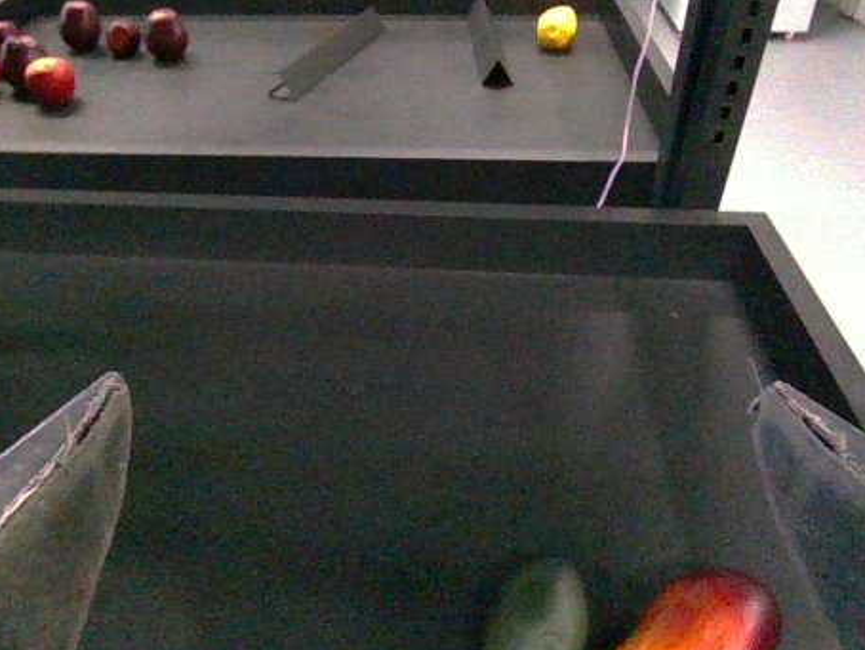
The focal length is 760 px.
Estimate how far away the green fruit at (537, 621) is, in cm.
44.3
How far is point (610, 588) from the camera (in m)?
0.498
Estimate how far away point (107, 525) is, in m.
0.092
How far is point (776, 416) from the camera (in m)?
0.096
